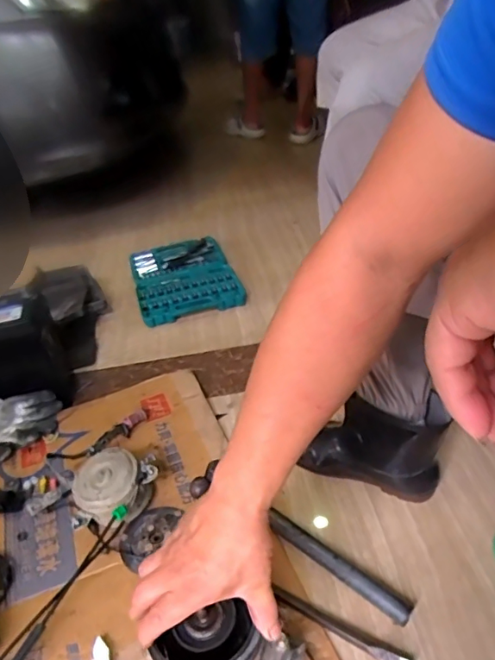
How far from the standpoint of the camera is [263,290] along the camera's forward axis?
52.96 inches

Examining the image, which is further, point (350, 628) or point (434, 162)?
point (350, 628)

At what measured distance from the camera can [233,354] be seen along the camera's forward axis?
3.592ft

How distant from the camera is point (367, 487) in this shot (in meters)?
0.758

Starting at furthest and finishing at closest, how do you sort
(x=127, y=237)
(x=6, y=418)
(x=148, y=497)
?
1. (x=127, y=237)
2. (x=6, y=418)
3. (x=148, y=497)

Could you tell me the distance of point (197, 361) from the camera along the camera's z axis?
1.085m

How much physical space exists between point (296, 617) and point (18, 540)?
0.411m

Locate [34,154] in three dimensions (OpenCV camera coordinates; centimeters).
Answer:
(-59.9, -48.6, 147.8)

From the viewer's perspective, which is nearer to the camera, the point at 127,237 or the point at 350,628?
the point at 350,628

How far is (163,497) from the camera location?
76.2cm

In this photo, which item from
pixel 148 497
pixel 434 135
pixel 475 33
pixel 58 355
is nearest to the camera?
pixel 475 33

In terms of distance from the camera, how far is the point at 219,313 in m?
1.237

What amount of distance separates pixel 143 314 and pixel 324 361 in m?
0.897

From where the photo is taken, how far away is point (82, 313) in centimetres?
123.8

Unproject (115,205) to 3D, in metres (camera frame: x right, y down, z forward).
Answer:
(-0.526, -0.481, 2.077)

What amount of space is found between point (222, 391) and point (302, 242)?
2.575 feet

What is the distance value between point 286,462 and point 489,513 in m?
0.444

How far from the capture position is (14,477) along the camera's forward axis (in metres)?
0.850

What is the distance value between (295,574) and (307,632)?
0.091 m

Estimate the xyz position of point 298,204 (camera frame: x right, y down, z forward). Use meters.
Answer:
(0.174, -0.427, 1.823)

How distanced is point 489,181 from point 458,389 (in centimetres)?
15.7

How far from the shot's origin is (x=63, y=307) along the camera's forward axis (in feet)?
4.105

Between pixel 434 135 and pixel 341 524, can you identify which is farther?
pixel 341 524
